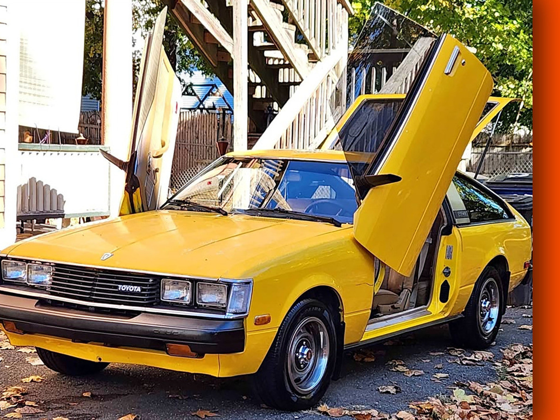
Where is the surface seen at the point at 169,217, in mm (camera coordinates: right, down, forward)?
(-652, 43, 5122)

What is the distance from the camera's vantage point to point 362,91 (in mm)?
4751

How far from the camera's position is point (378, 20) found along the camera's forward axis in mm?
4770

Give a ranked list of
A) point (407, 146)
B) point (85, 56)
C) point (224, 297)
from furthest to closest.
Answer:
point (85, 56) → point (407, 146) → point (224, 297)

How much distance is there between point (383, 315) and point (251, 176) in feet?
3.81

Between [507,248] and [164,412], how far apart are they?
109 inches

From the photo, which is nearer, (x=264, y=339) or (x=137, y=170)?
(x=264, y=339)

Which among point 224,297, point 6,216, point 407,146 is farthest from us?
point 6,216

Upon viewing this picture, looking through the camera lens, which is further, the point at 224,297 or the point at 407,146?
the point at 407,146

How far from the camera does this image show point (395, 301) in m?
5.41

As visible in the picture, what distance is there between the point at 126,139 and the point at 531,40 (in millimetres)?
3304

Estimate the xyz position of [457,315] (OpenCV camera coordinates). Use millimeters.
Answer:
(1158, 687, 5720)

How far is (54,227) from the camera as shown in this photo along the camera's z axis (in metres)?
6.70

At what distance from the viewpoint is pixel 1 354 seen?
530 centimetres

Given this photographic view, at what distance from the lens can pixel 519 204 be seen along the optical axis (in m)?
6.14

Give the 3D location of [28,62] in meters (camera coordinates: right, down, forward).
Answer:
(-1.88, -1.10, 6.47)

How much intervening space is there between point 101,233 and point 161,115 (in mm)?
1089

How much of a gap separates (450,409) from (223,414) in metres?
1.31

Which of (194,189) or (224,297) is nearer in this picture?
(224,297)

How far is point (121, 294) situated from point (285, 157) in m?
1.68

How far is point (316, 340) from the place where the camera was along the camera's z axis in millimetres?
4493

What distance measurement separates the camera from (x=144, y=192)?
558 cm

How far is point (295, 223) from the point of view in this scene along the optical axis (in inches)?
191
